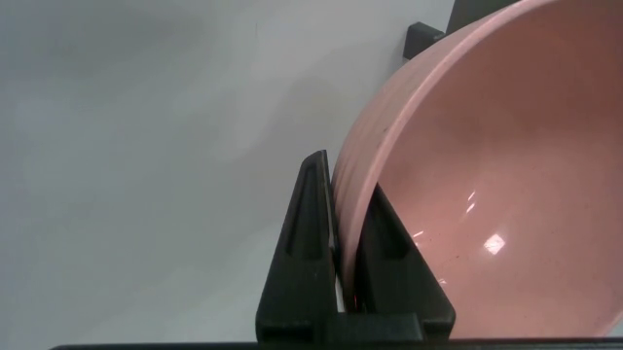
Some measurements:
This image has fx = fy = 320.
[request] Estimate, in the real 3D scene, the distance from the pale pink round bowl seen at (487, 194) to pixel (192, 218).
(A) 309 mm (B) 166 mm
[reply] (B) 166 mm
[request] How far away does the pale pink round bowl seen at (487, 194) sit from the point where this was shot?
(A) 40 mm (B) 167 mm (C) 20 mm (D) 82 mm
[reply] (B) 167 mm
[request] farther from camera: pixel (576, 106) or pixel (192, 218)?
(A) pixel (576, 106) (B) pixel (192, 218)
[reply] (B) pixel (192, 218)
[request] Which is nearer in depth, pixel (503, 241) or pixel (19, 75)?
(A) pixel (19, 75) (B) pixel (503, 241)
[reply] (A) pixel (19, 75)
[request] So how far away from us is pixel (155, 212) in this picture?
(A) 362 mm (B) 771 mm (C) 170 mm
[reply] (C) 170 mm
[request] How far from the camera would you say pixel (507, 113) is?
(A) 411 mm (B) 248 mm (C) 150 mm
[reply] (C) 150 mm
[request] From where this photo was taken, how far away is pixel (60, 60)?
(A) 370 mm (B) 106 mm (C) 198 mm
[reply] (B) 106 mm
